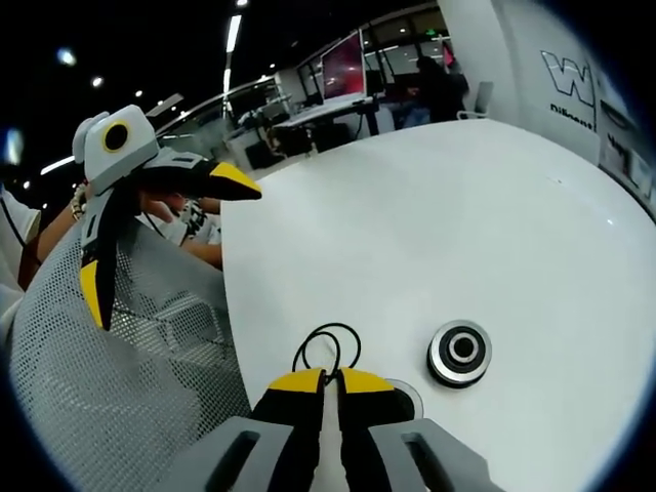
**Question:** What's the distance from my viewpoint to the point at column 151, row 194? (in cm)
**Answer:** 15.7 cm.

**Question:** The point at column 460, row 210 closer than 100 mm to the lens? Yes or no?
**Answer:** no

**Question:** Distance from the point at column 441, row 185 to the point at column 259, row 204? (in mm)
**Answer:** About 297 mm apart.

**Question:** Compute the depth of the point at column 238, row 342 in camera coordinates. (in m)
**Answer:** 0.168 m or so.

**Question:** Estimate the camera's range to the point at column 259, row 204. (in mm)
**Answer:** It's 358 mm away.

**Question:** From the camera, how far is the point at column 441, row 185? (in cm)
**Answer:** 27.0 cm or so.

